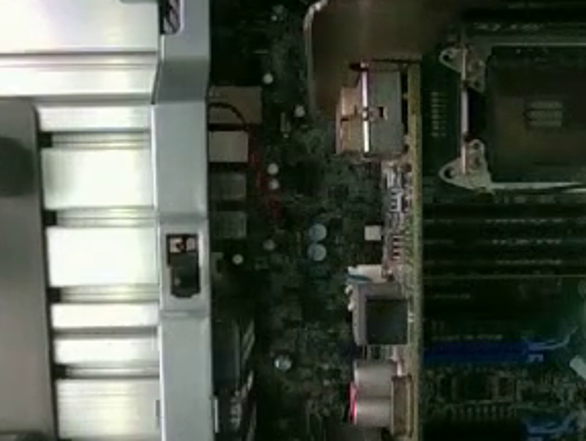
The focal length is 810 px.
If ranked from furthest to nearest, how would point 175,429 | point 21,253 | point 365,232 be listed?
point 21,253, point 365,232, point 175,429

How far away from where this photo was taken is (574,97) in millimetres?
392

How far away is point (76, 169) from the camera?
0.417 m

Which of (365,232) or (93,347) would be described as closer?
(365,232)

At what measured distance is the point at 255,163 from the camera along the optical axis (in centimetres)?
38.8

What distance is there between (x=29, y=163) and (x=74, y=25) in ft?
0.238

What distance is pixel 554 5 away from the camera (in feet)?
1.293

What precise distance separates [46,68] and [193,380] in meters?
0.232

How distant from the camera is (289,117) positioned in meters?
0.396

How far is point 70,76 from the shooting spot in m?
0.418

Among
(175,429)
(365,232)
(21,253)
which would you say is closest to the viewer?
(175,429)

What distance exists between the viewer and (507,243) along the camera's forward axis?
15.42 inches

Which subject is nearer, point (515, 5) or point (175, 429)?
point (175, 429)

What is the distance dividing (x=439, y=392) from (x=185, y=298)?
0.626ft

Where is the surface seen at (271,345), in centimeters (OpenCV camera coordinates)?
(-1.0, 6.2, 39.5)

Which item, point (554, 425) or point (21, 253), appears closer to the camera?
point (554, 425)

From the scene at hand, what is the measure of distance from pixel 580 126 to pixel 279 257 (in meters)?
0.159

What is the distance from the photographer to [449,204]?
39.4 cm

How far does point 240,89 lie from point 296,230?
7.3 centimetres

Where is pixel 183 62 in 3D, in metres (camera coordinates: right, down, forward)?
(-0.035, -0.050, 0.263)

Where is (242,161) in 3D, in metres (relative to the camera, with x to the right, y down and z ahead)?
(-0.022, -0.026, 0.369)

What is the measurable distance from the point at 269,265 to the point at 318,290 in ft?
0.088

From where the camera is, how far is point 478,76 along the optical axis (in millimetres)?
392
